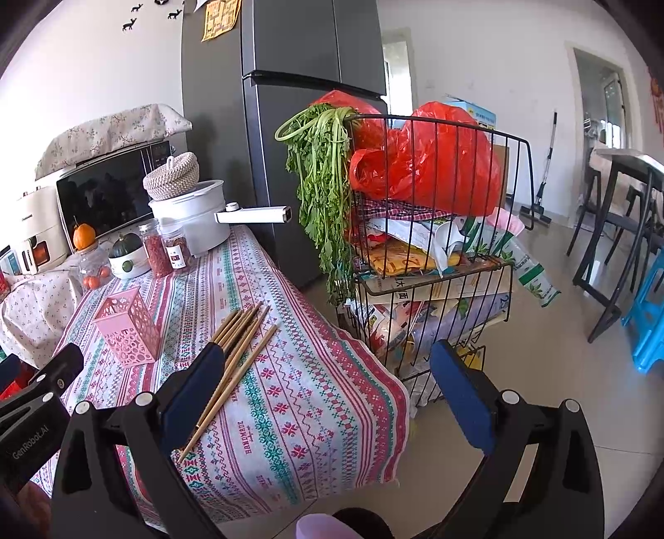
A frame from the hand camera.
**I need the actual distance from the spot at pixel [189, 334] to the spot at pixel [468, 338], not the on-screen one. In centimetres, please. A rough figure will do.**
48 cm

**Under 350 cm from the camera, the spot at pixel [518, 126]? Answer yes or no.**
yes

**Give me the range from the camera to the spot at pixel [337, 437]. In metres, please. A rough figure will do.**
0.22 m

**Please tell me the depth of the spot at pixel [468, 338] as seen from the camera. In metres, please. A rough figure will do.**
0.40 m

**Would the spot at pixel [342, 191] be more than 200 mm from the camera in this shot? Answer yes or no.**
yes

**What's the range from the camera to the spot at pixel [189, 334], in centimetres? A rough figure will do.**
37 cm

